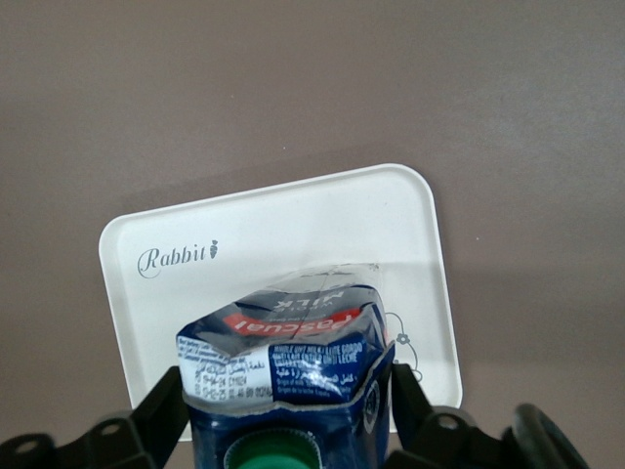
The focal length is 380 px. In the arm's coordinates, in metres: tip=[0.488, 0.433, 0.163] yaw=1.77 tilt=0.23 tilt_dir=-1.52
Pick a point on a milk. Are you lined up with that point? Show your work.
Milk: at (283, 377)
Going straight down, the gripper lands at: (289, 373)
Offset right in the picture ≈ 0.011 m
Offset up in the picture ≈ 0.018 m
Picture right, in the arm's axes = (cos(yaw), sin(yaw)) = (cos(1.77), sin(1.77)) = (-0.198, 0.980)
Picture up, in the arm's axes = (-sin(yaw), cos(yaw)) = (-0.980, -0.198)
Move = offset right × picture right + offset up × picture up = 0.011 × (-0.198, 0.980) + 0.018 × (-0.980, -0.198) = (-0.020, 0.007) m
New position = tip + move = (0.488, 0.433) + (-0.020, 0.007) = (0.468, 0.440) m
Length of the move = √((-0.020)² + 0.007²) = 0.021 m
Lined up (within 0.02 m)? 0.021 ≥ 0.02, so no
